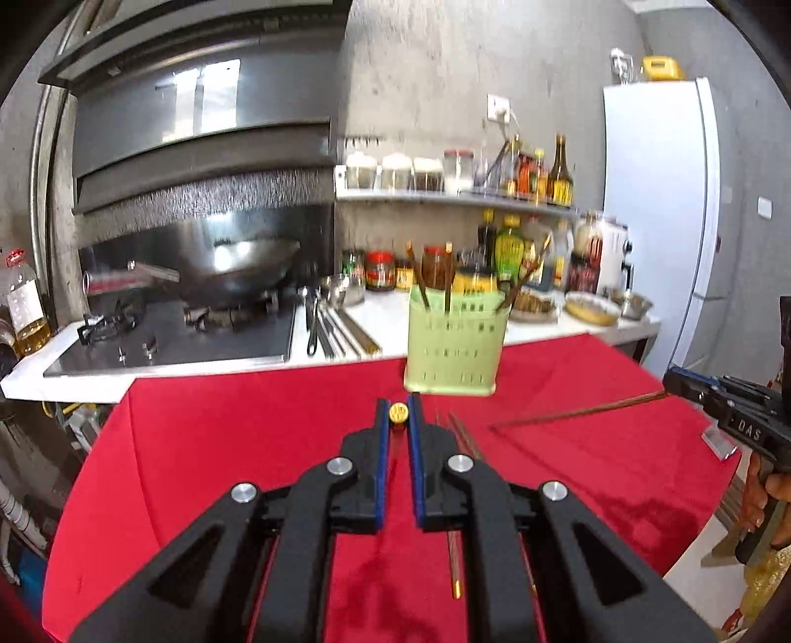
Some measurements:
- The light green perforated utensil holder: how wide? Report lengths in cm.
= 13.2
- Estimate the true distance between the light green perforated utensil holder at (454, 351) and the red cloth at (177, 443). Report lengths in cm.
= 39.6
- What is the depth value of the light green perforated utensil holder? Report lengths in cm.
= 41.1
